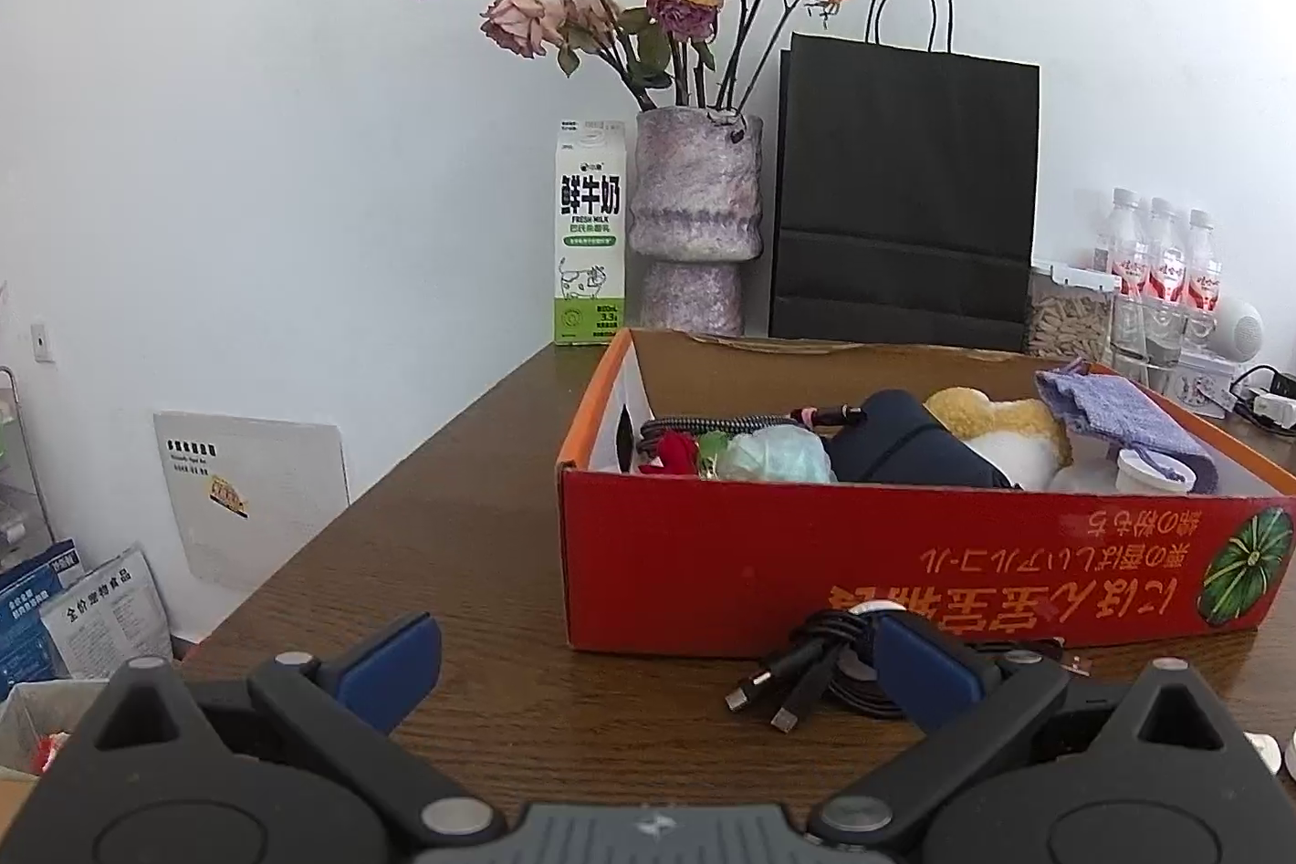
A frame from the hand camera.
Q: If the black paper bag @ (904, 153) were knocked straight sideways toward the farther of the photo's left and right edges, which edge would it head for, left or right?
A: left
Q: Would a gripper starting at the left edge of the image have less or more risk of hitting the black paper bag @ (904, 153) than one at the right edge?
A: less
